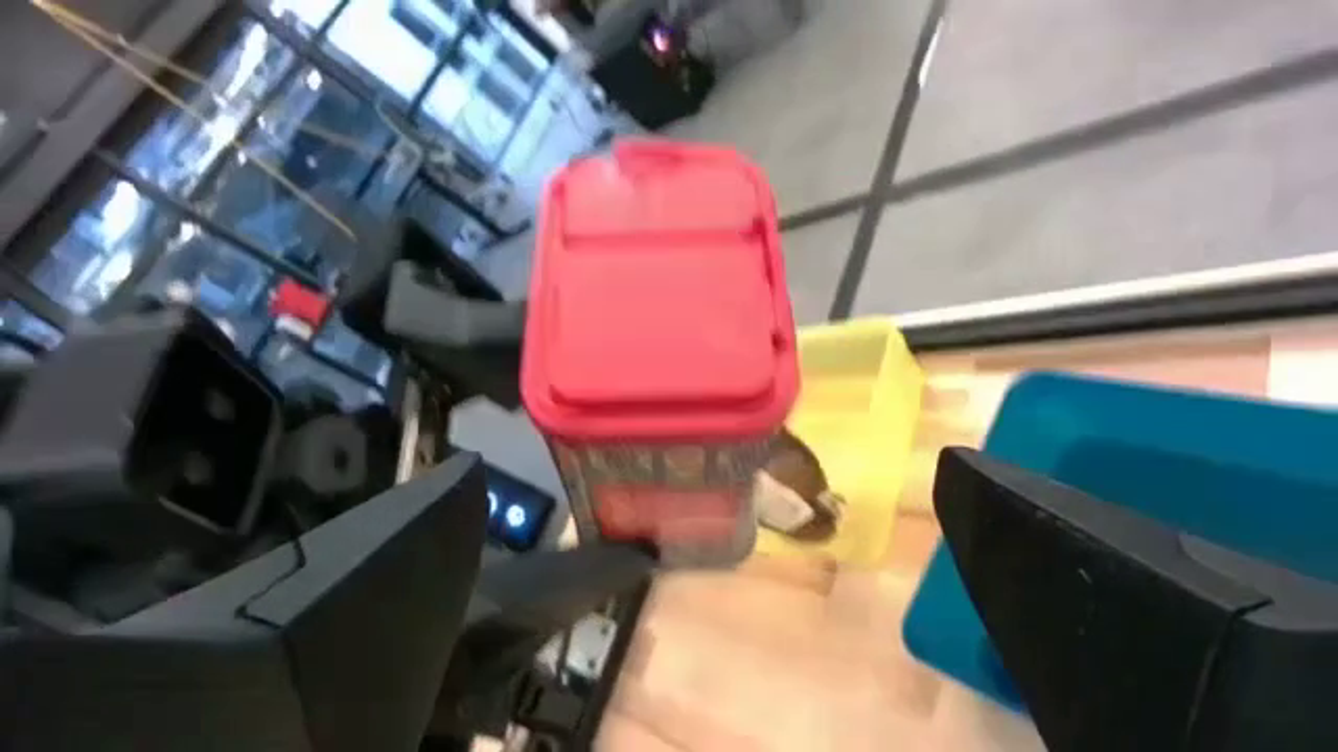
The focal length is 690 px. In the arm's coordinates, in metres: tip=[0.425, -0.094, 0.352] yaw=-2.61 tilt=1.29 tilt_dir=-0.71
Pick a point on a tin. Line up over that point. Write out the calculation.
Tin: at (659, 358)
Spot straight below the gripper: below the image
Offset right in the image ~ 0.000 m
Offset up in the image ~ 0.020 m
Image right, in the arm's axes = (cos(yaw), sin(yaw)) = (cos(-2.61), sin(-2.61)) = (-0.862, -0.507)
Image up, in the arm's axes = (-sin(yaw), cos(yaw)) = (0.507, -0.862)
Move = offset right * image right + offset up * image up = 0.000 * (-0.862, -0.507) + 0.020 * (0.507, -0.862) = (0.010, -0.017) m
Target = tip + move = (0.425, -0.094) + (0.010, -0.017) = (0.435, -0.111) m
Length of the move = sqrt(0.010**2 + (-0.017)**2) = 0.01972 m
Lined up before moving (within 0.02 m)? 0.01972 < 0.02, so yes
